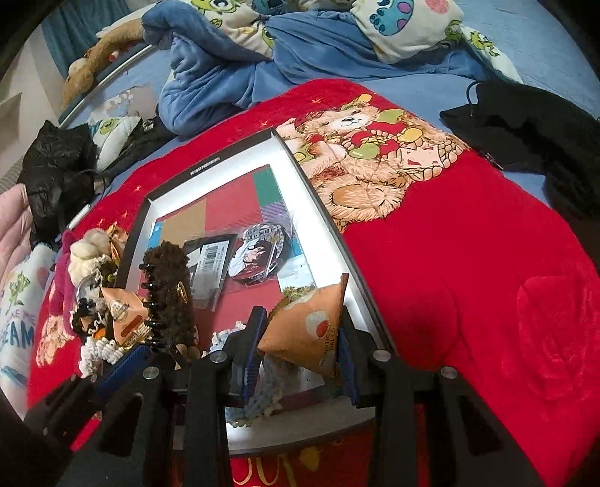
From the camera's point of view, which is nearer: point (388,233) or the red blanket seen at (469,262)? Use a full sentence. Of point (388,233) and the red blanket seen at (469,262), the shallower in depth is the red blanket seen at (469,262).
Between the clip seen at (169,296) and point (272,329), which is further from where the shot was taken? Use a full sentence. Of point (272,329) and the clip seen at (169,296), the more remote from the camera is the clip seen at (169,296).
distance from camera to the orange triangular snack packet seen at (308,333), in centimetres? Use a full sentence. The orange triangular snack packet seen at (308,333) has a depth from the camera of 10 cm.
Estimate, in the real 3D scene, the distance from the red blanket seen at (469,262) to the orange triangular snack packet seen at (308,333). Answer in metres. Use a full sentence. Going straight from the red blanket seen at (469,262) to the orange triangular snack packet seen at (308,333) covers 0.12 m.
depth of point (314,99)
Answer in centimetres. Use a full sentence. The distance between the lens and point (314,99) is 41 cm.
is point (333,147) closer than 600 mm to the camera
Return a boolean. true
